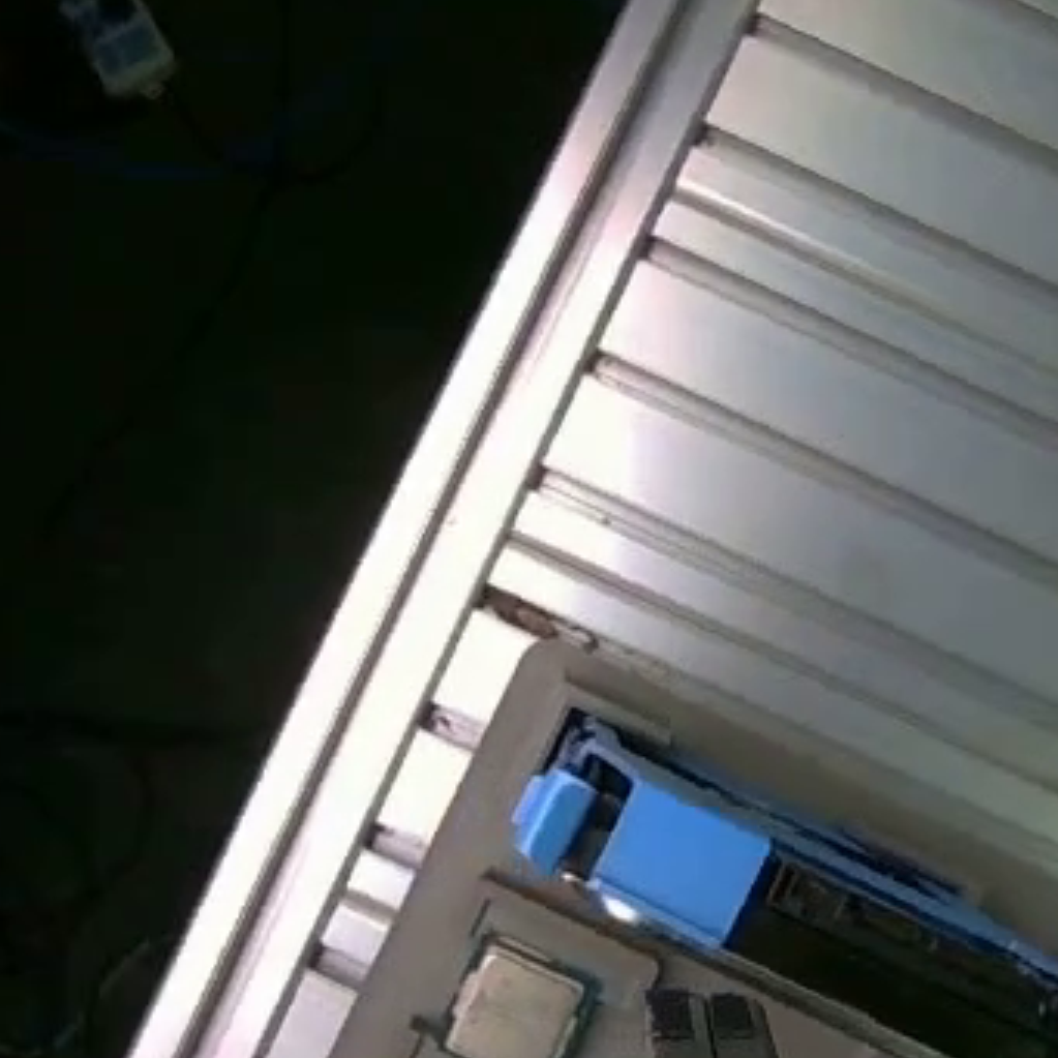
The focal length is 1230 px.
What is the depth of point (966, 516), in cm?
37.9
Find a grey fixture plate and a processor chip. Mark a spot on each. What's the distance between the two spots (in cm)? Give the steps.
Grey fixture plate: at (389, 969), depth ~ 35.9 cm
Processor chip: at (513, 1013), depth ~ 34.8 cm
Difference in the image plane ~ 3.8 cm
Depth difference = 35.9 - 34.8 = 1.1 cm
Straight-line distance = sqrt(difference in the image plane**2 + depth difference**2) = sqrt(3.8**2 + 1.1**2) = 4.0 cm
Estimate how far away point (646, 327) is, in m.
0.379
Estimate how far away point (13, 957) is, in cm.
118.0
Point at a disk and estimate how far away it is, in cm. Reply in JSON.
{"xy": [870, 907], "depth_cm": 22.0}
